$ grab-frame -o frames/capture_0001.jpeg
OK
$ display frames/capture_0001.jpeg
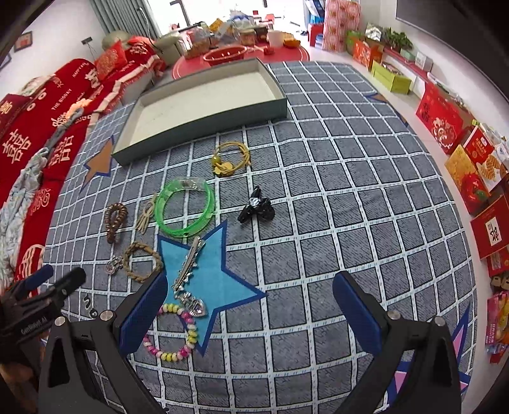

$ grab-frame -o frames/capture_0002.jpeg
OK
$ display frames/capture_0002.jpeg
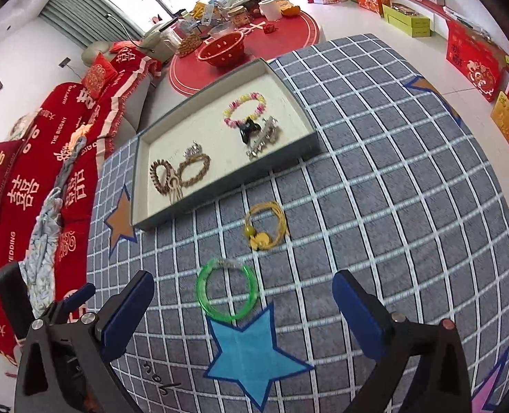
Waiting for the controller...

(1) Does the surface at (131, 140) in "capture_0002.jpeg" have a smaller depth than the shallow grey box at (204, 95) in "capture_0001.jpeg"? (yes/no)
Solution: No.
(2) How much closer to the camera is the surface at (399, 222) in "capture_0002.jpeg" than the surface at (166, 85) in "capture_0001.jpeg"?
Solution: 162 millimeters.
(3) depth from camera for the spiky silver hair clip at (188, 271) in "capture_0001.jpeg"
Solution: Around 186 millimeters.
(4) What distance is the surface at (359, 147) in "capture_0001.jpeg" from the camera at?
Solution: Around 222 millimeters.
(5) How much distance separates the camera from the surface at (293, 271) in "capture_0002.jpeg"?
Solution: Around 206 millimeters.
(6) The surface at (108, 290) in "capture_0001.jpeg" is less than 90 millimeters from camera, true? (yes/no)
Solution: No.
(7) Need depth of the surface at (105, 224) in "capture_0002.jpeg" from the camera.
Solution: Around 384 millimeters.
